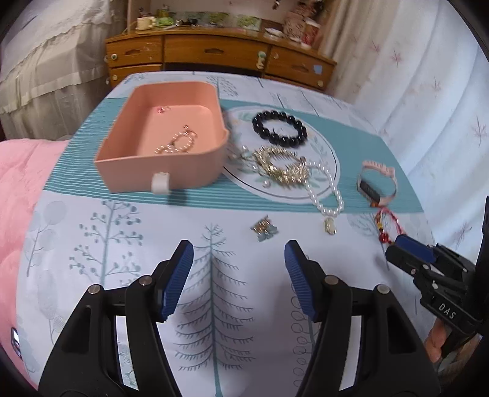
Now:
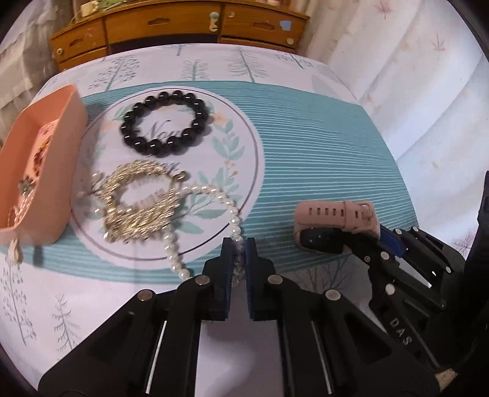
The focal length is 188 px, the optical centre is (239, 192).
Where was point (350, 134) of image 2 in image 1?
[376, 153]
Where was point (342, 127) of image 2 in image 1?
[371, 148]
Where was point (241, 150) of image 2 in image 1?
[326, 152]
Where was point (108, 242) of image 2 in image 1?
[265, 187]
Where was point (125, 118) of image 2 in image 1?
[254, 120]
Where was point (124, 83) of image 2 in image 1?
[232, 97]
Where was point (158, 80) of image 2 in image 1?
[260, 102]
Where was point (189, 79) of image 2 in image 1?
[280, 106]
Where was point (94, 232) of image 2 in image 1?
[250, 181]
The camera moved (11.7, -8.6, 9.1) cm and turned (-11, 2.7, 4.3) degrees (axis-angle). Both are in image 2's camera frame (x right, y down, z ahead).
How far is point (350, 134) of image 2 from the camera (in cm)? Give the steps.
Match in image 1: (376, 153)
Lens distortion: too large to triangulate
Depth ≈ 21.9 cm
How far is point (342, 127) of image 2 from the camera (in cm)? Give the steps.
Match in image 1: (371, 148)
Lens distortion: too large to triangulate
Depth ≈ 22.2 cm
